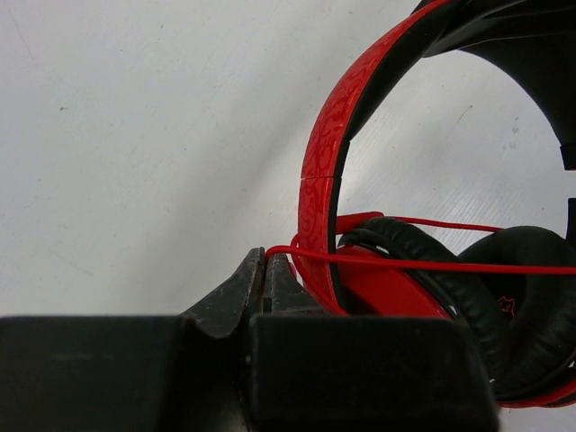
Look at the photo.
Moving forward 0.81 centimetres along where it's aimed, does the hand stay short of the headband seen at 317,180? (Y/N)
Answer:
Y
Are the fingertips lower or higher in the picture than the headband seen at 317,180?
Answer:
lower
